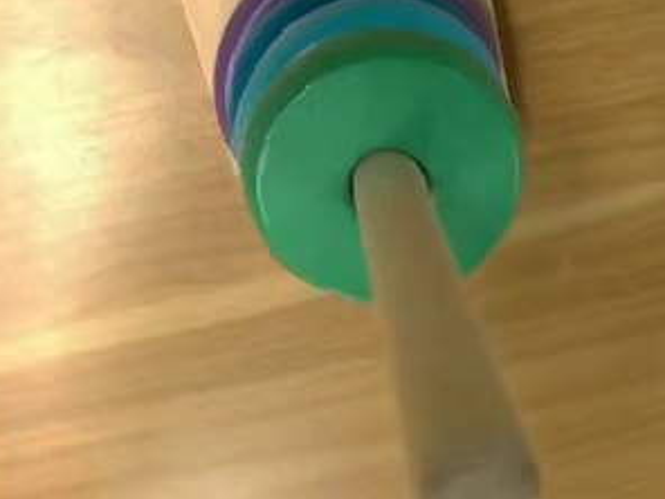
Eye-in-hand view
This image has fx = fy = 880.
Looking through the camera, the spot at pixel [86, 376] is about 12.2 inches away.
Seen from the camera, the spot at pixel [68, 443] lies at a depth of 12.7 inches.
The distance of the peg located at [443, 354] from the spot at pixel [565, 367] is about 8.8 inches.
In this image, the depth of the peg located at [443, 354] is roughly 4.4 inches.
